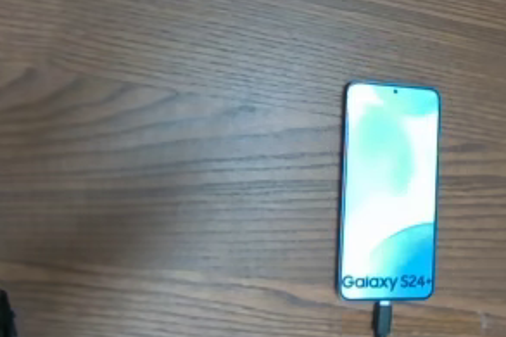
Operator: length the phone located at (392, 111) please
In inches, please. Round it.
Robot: Approx. 6 inches
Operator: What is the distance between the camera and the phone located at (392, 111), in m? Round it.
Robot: Approx. 0.42 metres
